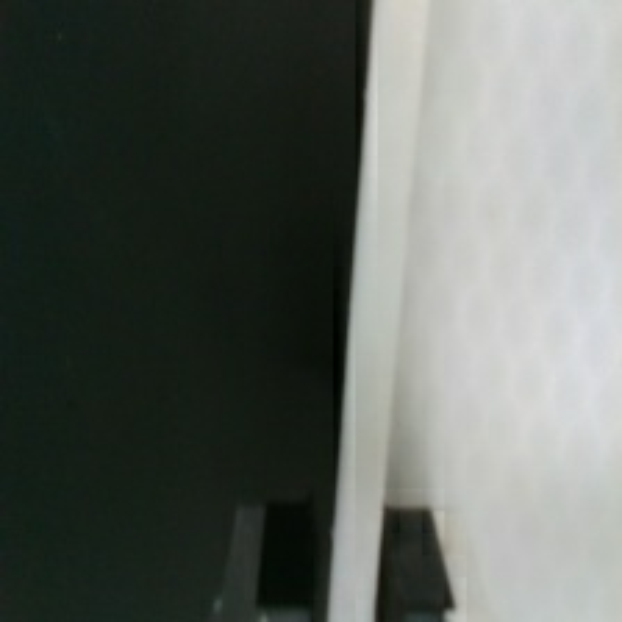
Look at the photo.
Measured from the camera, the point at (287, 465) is 9.8 cm away.
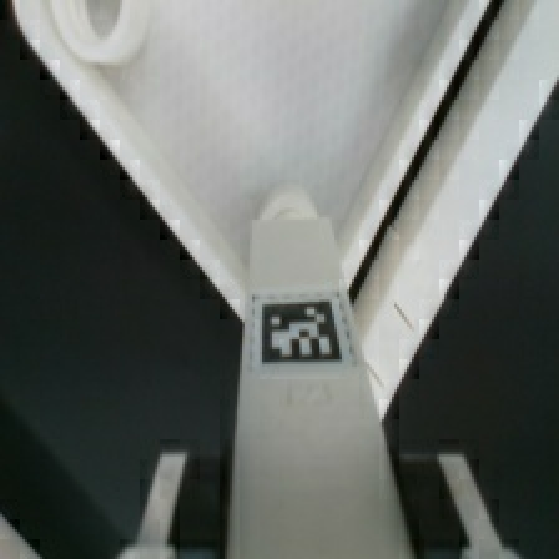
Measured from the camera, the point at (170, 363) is 20.6 cm away.
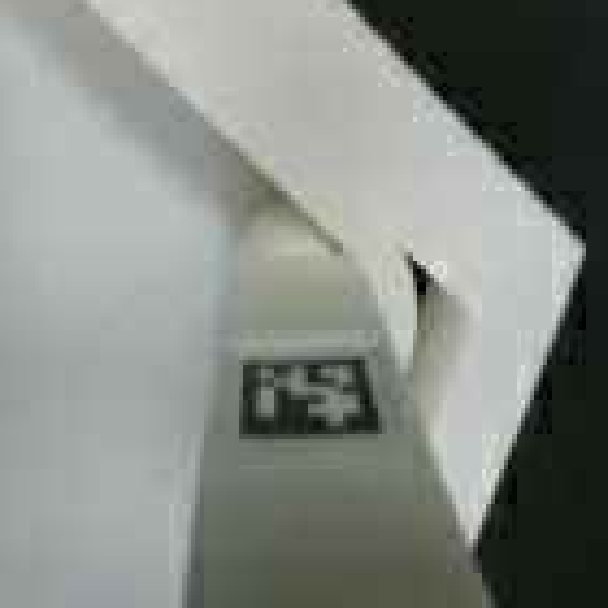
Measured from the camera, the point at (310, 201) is 15.8 cm away.
